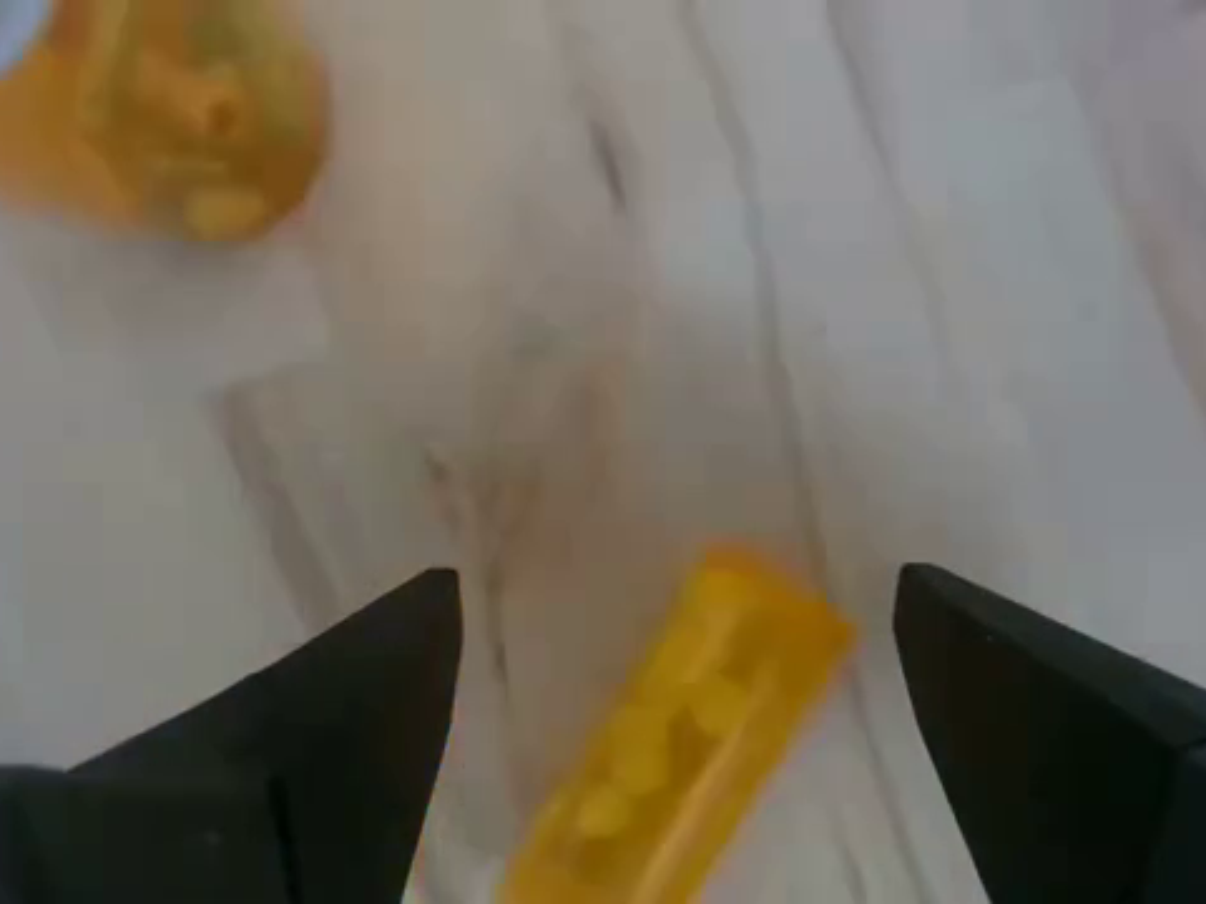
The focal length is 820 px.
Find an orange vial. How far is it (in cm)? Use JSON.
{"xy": [679, 704], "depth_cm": 10.9}
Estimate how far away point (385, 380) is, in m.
0.11
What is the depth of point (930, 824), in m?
0.12
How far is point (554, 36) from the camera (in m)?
0.11
